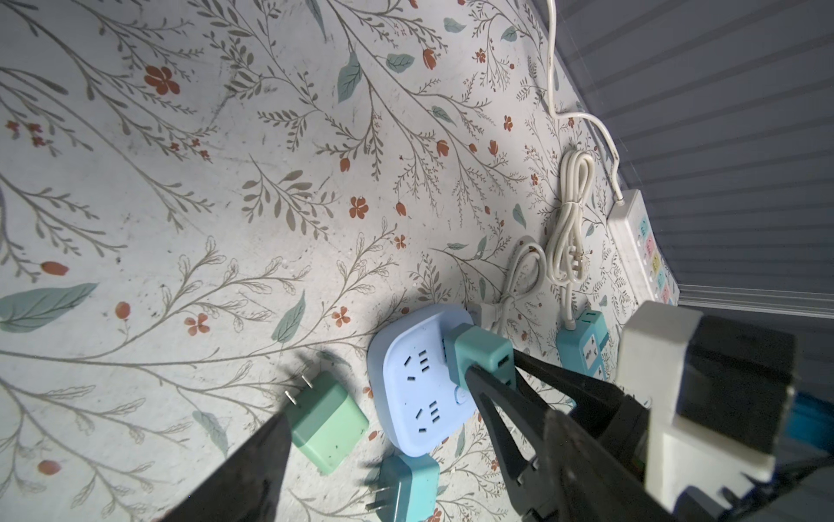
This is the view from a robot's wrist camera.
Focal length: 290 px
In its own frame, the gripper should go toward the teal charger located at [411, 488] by 0.1 in left and 6.4 in down.
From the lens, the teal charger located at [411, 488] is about 9.0 in away.
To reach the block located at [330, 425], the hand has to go left.
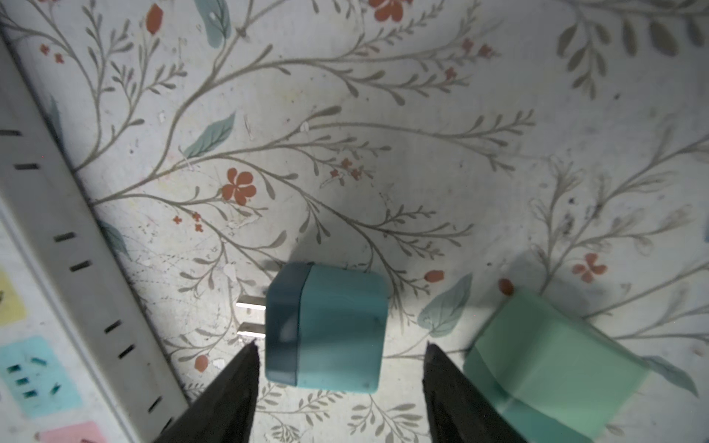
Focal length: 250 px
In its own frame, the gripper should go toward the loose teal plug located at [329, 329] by 0.1 in left and 0.4 in up.
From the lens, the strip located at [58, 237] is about 4.1 in away.
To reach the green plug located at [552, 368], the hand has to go right.
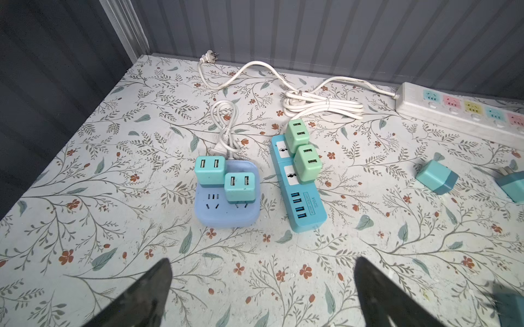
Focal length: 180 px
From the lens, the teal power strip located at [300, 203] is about 10.8 in away.
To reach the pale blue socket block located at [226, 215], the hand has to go left.
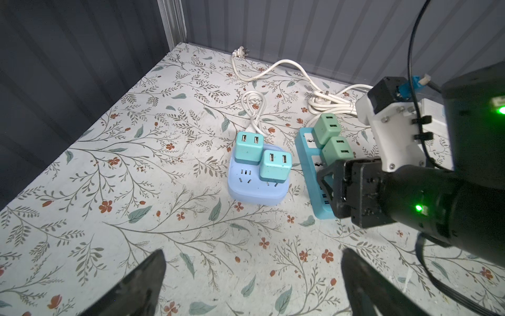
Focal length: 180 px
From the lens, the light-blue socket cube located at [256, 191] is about 10.5 in away.
